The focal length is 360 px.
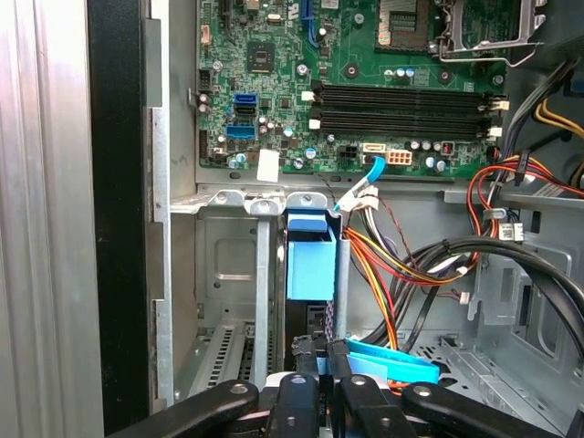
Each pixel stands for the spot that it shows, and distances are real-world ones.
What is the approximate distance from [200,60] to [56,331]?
27.3cm

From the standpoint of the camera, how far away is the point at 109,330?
0.144 meters

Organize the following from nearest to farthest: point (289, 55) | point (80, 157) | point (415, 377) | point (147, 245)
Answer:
point (147, 245), point (415, 377), point (289, 55), point (80, 157)

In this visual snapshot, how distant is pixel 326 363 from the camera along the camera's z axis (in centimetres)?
15.1

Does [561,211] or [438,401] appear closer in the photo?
[438,401]

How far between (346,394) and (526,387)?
0.231 m

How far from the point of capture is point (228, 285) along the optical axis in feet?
1.058

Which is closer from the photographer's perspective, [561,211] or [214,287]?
[561,211]

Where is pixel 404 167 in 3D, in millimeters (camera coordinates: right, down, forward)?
(94, -47, 301)

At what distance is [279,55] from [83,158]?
0.188 meters

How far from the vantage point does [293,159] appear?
29.4 centimetres

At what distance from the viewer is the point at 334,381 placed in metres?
0.123

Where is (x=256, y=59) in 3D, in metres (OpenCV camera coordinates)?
(-0.028, -0.129, 0.284)

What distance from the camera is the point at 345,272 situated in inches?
6.83

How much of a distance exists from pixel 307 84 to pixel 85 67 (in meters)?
0.186

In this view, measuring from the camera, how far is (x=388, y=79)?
0.953 ft

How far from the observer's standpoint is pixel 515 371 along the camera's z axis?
27.4 cm

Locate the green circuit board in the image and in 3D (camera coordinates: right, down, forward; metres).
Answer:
(365,55), at (0.059, -0.135, 0.288)
